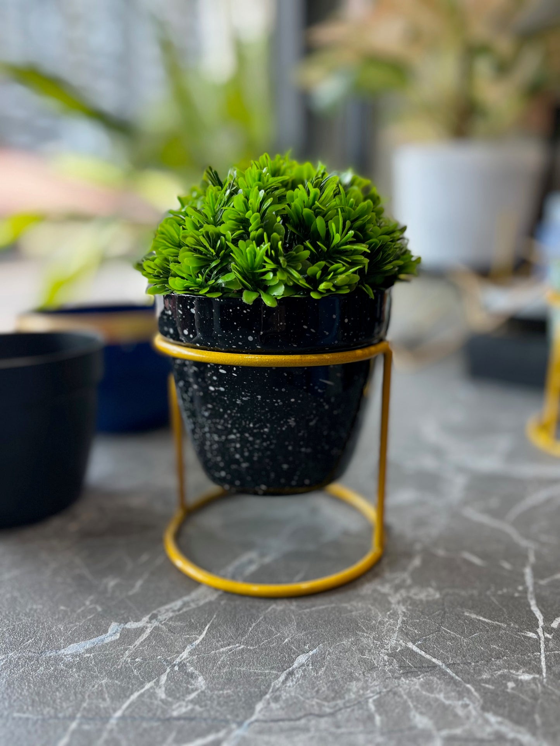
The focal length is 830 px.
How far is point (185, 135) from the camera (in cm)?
93.8
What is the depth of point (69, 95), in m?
0.789
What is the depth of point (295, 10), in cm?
110.1
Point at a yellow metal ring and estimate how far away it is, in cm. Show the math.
Pixel: (268, 359)
Endpoints: (154, 345), (386, 350)
Apparent size = √((386 − 154)² + (350 − 345)²) = 232 px
Real size ≈ 10.4 cm
Depth = focal length × real size / apparent size = 830 × 10.4 / 232 = 37.2 cm
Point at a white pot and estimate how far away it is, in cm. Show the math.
Pixel: (466, 200)
Endpoints: (394, 213), (538, 186)
Apparent size = √((538 − 394)² + (213 − 186)²) = 147 px
Real size ≈ 14.4 cm
Depth = focal length × real size / apparent size = 830 × 14.4 / 147 = 81.3 cm
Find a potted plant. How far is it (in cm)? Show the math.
Pixel: (276, 304)
Endpoints: (264, 491), (285, 157)
Apparent size = √((285 − 264)² + (491 − 157)²) = 335 px
Real size ≈ 15.1 cm
Depth = focal length × real size / apparent size = 830 × 15.1 / 335 = 37.4 cm
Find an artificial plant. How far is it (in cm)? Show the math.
Pixel: (277, 236)
Endpoints: (154, 241), (402, 230)
Apparent size = √((402 − 154)² + (241 − 230)²) = 248 px
Real size ≈ 10.9 cm
Depth = focal length × real size / apparent size = 830 × 10.9 / 248 = 36.5 cm
